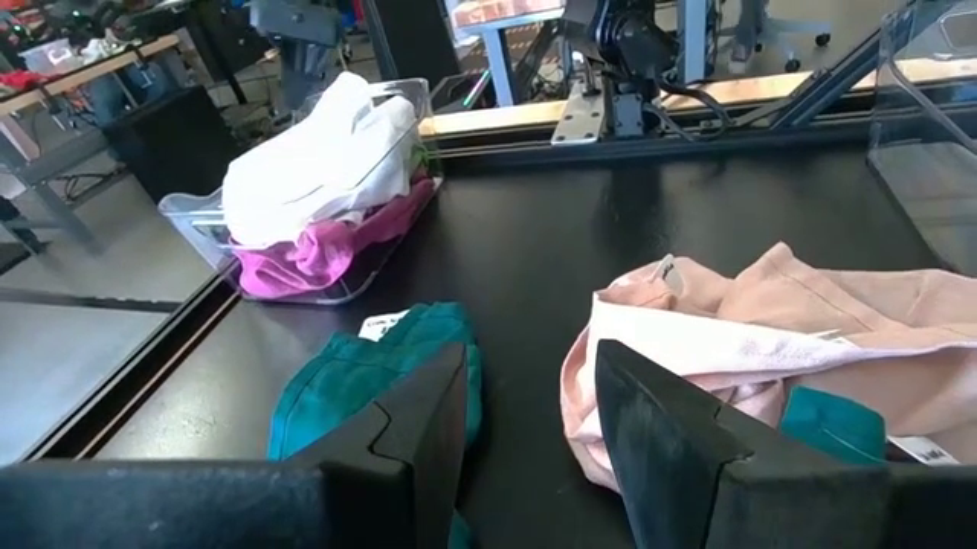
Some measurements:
1. Which half of the photo would a careless crop have to discard to lose the teal towel near <829, 421>, left or right? Format: JSON
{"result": "right"}
2. Stitching this image onto the right end of a panorama, would the teal towel near <829, 421> sit nearer the stitch line than the far edge? Format: JSON
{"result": "no"}
